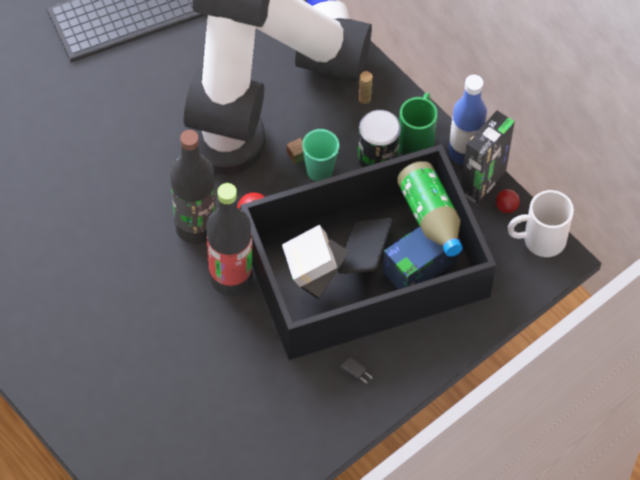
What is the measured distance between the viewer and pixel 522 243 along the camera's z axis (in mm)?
3881

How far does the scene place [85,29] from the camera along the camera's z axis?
407.7 centimetres

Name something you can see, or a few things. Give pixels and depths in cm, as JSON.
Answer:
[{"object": "mug", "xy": [546, 223], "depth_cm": 389.8}]

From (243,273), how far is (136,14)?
62.7 centimetres

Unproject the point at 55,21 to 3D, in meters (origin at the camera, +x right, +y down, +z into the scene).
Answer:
(-0.503, -0.415, 4.089)

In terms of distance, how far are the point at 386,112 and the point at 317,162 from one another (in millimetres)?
156

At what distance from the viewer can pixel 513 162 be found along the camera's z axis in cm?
460.1

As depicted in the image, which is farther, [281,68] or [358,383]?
[281,68]

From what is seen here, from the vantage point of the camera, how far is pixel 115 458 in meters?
3.665

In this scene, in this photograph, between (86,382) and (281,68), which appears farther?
(281,68)

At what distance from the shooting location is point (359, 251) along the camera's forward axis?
3804 mm

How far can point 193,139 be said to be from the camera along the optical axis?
362.6cm

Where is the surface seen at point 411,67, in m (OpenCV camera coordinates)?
(0.201, -0.379, 4.730)

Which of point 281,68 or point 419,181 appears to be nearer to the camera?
point 419,181

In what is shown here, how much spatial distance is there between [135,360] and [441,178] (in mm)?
641

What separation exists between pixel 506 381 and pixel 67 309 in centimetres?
91.4

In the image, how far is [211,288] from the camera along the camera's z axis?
3828 mm

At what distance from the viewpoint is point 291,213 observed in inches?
151.38
